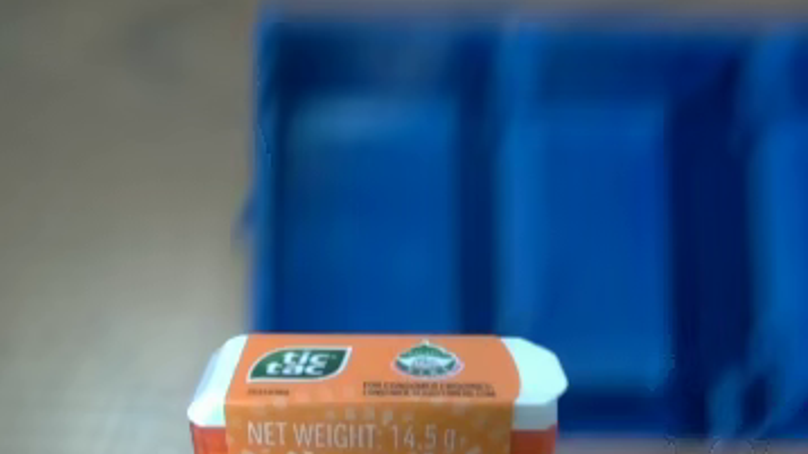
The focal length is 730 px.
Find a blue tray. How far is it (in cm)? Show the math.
Location: (703, 202)
Edge pixels: (638, 435), (653, 19)
Size in pixels = sqrt((653 - 638)^2 + (435 - 19)^2) = 416 px
True size: about 17.1 cm
Distance from the camera = focal length * true size / size in pixels = 730 * 17.1 / 416 = 30.0 cm
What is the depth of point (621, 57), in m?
0.296
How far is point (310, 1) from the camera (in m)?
0.360
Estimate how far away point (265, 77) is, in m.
0.271
